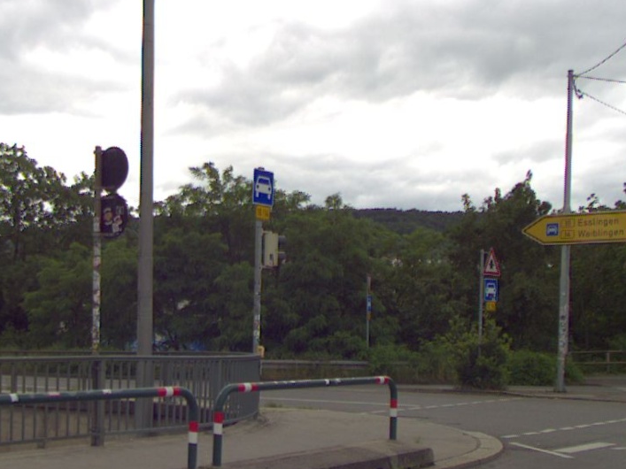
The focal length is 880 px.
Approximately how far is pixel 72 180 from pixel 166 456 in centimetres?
4208

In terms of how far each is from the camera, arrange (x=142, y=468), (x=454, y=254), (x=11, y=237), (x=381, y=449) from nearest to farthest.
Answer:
(x=142, y=468)
(x=381, y=449)
(x=454, y=254)
(x=11, y=237)

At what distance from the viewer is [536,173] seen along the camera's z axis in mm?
38550

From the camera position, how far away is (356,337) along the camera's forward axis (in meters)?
32.3

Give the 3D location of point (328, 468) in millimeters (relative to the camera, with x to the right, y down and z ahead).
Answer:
(138, 2061, 8006)

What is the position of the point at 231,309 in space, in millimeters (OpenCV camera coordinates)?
(-3317, 2866, 35143)

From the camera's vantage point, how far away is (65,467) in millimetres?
7992

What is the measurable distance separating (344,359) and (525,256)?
9995 mm

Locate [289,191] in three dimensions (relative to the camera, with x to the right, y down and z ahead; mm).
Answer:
(-1174, -1839, 40320)

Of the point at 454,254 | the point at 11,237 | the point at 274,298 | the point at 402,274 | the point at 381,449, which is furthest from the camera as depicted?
the point at 11,237

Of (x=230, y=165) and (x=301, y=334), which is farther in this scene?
(x=230, y=165)

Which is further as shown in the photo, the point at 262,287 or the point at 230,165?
the point at 230,165

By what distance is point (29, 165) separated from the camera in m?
46.2

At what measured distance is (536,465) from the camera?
399 inches

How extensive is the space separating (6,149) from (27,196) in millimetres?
3192

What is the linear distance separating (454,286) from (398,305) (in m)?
2.75

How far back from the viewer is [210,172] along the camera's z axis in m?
38.4

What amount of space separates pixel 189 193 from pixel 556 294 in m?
15.7

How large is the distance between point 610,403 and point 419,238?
22.1 meters

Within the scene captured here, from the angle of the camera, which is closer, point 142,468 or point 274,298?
point 142,468

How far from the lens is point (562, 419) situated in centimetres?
1602

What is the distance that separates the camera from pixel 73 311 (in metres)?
39.5

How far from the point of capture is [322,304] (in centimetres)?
3524
